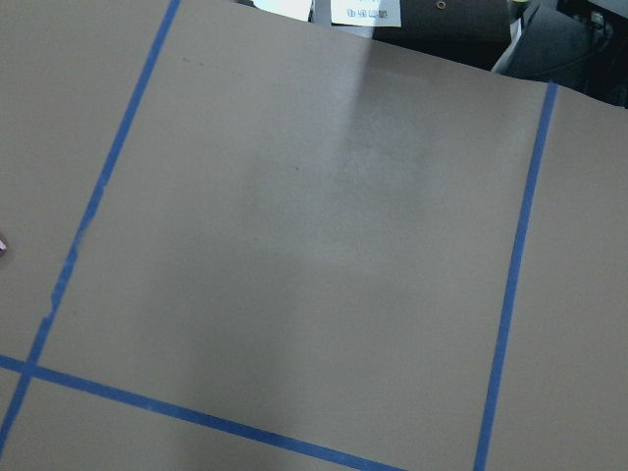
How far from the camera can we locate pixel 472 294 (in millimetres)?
428

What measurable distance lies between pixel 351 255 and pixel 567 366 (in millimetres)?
223

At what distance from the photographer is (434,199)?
17.51 inches

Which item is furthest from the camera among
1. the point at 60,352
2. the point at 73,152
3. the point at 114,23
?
the point at 114,23

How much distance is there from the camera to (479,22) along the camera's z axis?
1.683ft

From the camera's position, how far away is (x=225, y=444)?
0.392m

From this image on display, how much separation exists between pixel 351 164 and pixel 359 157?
11 mm

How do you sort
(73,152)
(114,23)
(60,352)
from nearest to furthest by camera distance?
1. (60,352)
2. (73,152)
3. (114,23)

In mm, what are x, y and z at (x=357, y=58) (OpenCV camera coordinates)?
(44, -183, 472)

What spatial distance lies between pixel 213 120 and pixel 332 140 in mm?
120

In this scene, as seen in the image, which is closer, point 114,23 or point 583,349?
point 583,349

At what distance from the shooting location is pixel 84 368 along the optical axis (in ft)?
1.311

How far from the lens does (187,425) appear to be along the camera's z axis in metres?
0.394

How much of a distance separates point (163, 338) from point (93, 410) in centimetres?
8.3

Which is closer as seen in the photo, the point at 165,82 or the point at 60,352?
the point at 60,352

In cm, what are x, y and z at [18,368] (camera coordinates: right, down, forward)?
(-26.0, 11.8, 39.6)

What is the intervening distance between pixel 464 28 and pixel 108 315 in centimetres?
48.1

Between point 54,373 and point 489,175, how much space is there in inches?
17.49

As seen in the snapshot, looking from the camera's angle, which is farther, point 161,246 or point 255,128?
point 255,128

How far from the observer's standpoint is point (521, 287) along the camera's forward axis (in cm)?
43.1

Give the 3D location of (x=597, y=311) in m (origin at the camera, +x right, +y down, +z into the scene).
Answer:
(0.267, 0.074, 0.430)

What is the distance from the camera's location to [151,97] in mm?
453

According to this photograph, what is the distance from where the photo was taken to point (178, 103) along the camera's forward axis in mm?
453
